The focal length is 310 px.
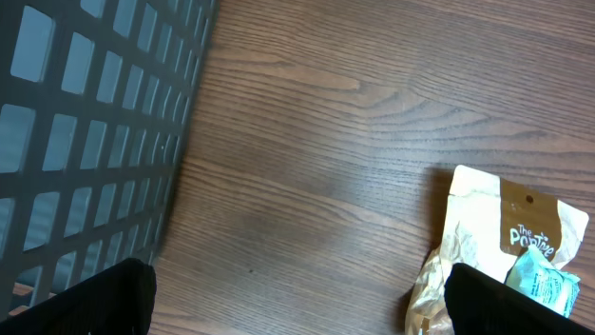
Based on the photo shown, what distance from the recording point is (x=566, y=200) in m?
0.30

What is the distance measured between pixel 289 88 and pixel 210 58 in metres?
0.09

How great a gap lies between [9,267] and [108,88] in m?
0.09

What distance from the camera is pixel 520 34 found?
299mm

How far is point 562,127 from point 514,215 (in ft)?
0.38

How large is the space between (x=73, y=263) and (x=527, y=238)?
0.33m

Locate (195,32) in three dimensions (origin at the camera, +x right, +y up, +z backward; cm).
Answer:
(-9.0, 11.9, -27.1)

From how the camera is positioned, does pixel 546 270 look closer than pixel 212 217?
Yes

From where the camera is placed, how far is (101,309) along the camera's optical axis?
74 millimetres

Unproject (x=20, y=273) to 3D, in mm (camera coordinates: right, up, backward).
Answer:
(-121, -46, -133)

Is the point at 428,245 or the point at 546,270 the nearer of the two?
the point at 546,270

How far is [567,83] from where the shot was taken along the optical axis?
0.30 m

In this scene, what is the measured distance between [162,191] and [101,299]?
0.22 metres

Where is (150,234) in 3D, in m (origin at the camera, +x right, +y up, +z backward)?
(-0.132, -0.060, -0.275)

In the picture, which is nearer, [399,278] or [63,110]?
[63,110]

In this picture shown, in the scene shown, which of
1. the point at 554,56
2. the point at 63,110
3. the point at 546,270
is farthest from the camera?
the point at 554,56

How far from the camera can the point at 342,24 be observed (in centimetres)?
31.1

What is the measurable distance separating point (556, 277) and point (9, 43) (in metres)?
0.35

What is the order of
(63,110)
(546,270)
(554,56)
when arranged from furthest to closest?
(554,56), (546,270), (63,110)

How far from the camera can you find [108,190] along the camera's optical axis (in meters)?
0.19

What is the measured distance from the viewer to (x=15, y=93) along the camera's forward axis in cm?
11.2

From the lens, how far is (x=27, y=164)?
0.405ft

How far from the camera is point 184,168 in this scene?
323 millimetres
